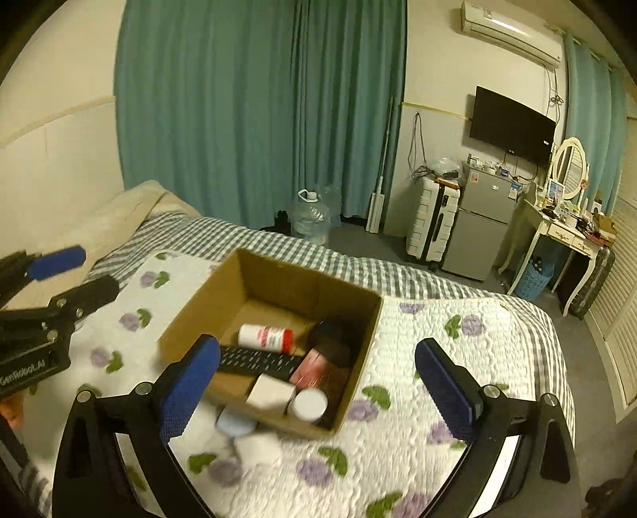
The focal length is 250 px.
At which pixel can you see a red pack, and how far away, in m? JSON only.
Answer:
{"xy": [310, 368], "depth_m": 0.310}

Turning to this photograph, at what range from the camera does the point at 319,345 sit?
329mm

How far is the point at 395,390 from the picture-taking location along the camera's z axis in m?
0.30

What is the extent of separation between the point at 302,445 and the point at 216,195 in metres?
1.44

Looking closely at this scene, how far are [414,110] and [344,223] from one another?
1207 mm

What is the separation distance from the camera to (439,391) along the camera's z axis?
8.0 cm

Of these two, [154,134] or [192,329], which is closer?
[192,329]

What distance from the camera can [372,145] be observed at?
5.999 ft

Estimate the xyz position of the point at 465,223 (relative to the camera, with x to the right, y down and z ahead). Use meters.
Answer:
(0.988, -0.298, 1.420)

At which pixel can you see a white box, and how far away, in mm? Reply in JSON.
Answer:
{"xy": [270, 392], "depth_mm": 278}

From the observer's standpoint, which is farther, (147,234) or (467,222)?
(467,222)

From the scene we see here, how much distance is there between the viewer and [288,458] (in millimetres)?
233

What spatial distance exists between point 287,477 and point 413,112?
2087 millimetres

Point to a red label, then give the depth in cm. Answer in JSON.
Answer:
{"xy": [263, 338], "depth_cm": 32.5}

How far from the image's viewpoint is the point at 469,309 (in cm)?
36.6

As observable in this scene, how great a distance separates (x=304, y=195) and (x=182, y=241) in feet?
3.93

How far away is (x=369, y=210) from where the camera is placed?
2.11 metres

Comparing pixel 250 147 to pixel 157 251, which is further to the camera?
pixel 250 147

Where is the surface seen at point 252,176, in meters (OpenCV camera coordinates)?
(-0.474, -0.658, 1.643)

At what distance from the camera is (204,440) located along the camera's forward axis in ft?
0.77

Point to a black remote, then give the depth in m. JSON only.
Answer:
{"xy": [258, 360], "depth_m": 0.315}

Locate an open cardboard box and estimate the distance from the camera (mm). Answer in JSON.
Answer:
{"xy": [199, 303], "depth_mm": 288}

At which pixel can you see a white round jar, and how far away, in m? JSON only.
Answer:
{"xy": [307, 404], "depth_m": 0.212}
